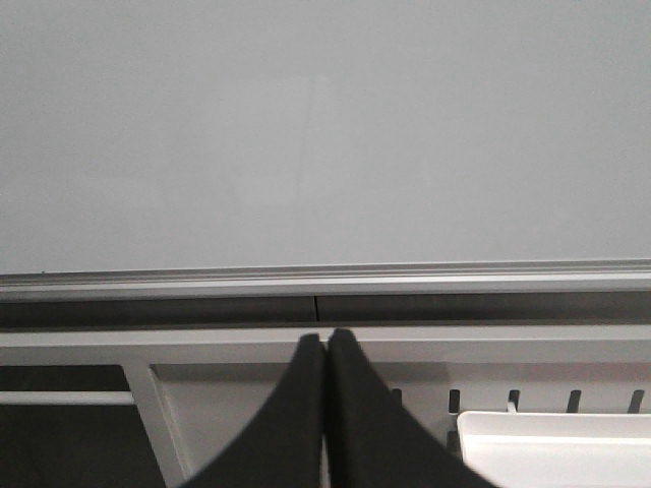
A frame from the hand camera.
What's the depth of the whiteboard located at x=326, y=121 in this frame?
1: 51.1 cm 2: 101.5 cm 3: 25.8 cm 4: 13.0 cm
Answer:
3
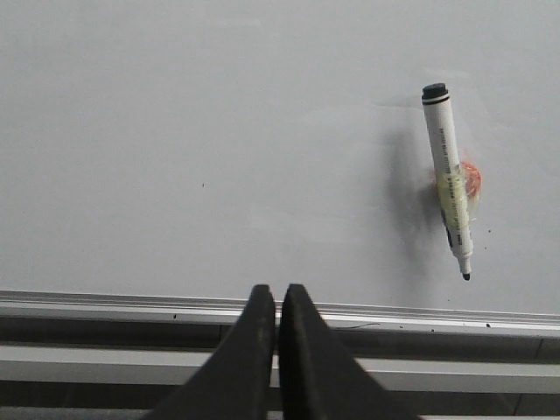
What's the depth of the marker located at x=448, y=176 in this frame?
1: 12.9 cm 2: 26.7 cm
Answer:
2
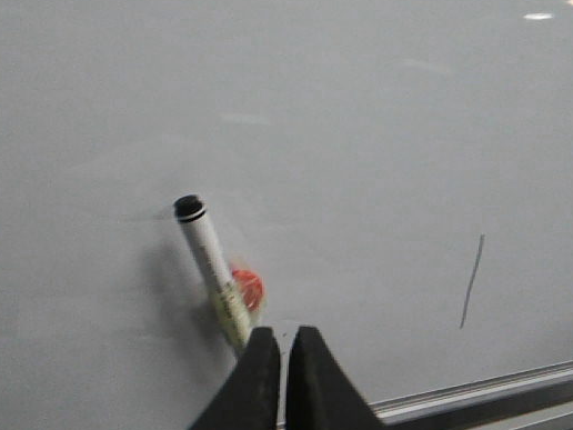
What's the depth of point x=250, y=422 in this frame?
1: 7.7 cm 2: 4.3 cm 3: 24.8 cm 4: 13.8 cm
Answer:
1
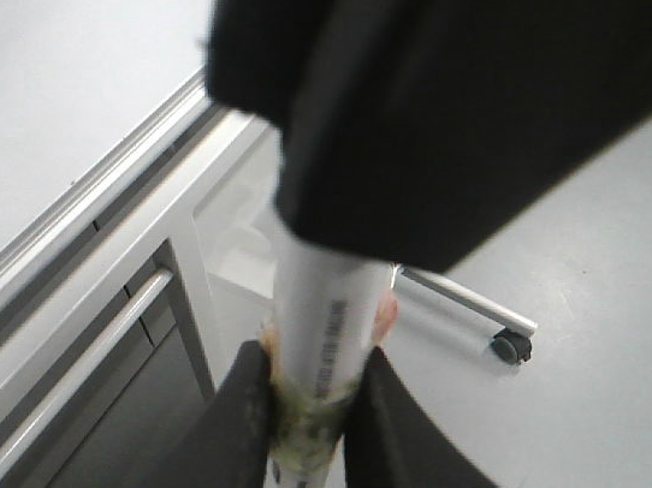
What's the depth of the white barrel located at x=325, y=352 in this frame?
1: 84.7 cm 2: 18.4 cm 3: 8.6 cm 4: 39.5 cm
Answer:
3
